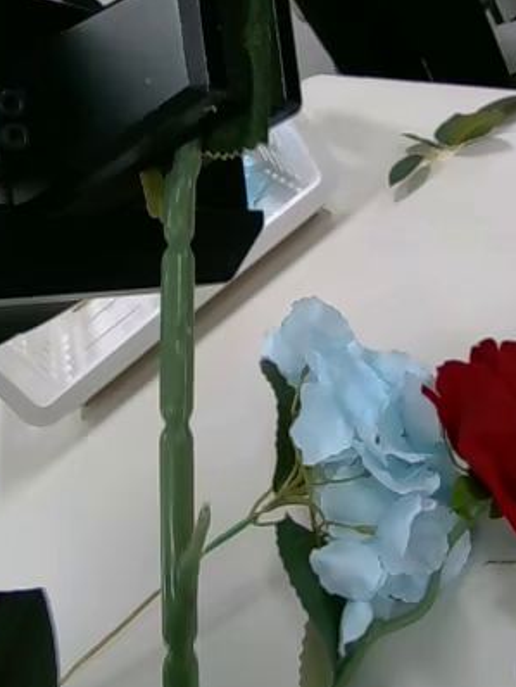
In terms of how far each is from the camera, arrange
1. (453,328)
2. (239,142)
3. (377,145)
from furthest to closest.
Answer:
(377,145)
(453,328)
(239,142)

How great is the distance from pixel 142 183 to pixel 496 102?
1.779ft

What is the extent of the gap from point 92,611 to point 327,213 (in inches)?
15.37

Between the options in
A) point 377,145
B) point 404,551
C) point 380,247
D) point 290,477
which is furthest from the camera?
point 377,145

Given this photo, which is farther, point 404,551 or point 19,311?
point 404,551

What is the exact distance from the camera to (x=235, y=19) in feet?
0.332

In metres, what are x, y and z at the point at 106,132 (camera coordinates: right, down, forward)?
(-0.026, -0.037, 0.116)

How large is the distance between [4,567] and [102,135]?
51.1 centimetres

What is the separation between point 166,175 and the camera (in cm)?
12.3

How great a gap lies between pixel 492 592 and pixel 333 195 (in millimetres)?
441

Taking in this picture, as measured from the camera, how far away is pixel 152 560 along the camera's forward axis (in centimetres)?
45.2

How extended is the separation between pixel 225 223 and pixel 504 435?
16.3 cm

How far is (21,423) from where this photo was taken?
720 millimetres

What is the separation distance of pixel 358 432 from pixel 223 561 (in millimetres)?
149

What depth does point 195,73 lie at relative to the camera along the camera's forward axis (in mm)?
100

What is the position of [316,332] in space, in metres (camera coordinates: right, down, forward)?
(0.029, -0.006, 0.338)

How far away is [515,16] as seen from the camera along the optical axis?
2425mm

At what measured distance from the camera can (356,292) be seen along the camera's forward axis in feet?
1.716

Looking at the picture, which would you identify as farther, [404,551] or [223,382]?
[223,382]

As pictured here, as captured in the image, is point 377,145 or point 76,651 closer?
point 76,651

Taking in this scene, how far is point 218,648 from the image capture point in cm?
37.2

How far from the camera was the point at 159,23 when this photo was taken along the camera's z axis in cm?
10.4

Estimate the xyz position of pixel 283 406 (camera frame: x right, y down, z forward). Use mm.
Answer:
(14, 34, 378)
